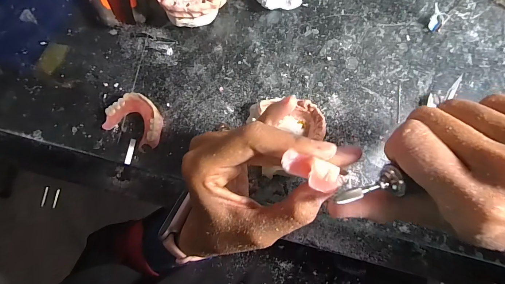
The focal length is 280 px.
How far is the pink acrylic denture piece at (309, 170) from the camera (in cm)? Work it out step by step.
Opposite edges: (281, 160), (341, 183)
Physical size ≈ 3.1 cm
Size in pixels = √((341 - 281)² + (183 - 160)²) = 64 px
Distance from the camera = focal length × physical size / size in pixels = 280 × 3.1 / 64 = 13.6 cm
